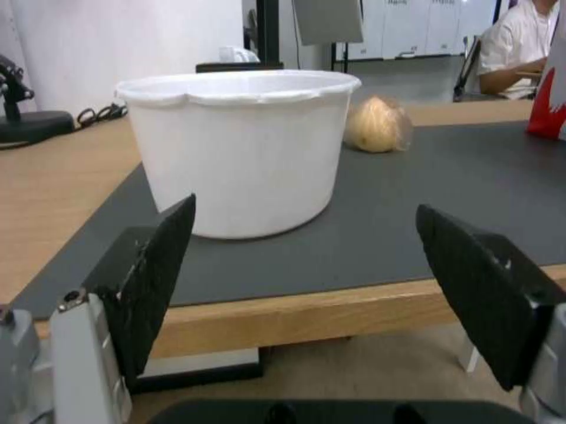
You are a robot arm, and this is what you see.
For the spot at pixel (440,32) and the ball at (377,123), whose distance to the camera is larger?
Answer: spot at pixel (440,32)
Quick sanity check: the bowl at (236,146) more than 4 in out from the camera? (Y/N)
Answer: Y
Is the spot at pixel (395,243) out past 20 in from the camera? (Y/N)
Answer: N
